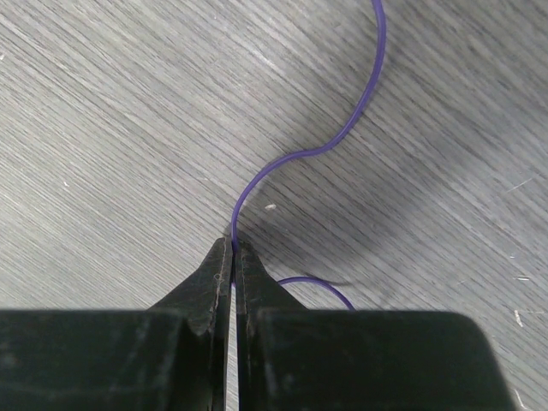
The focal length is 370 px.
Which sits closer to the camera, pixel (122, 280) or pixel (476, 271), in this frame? Pixel (476, 271)
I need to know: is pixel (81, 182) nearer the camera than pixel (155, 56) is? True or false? False
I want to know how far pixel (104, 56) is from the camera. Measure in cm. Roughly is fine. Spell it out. Twelve centimetres
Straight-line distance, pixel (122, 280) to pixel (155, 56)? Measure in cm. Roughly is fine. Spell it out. Twelve centimetres
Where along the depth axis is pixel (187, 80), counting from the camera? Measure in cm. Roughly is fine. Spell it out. Twelve centimetres
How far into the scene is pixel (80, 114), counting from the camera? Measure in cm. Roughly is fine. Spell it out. Thirteen centimetres
